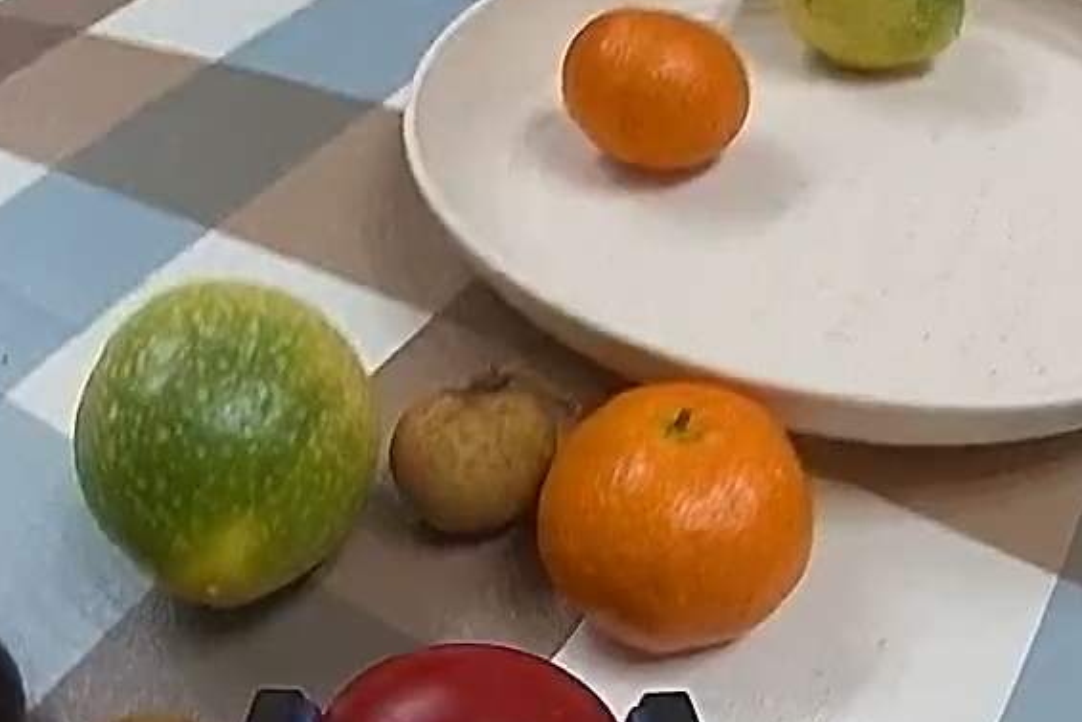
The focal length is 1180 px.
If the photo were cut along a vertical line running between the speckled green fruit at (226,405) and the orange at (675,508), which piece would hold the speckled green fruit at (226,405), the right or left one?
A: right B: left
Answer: B: left
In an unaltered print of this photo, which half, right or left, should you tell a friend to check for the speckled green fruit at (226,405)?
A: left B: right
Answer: A: left
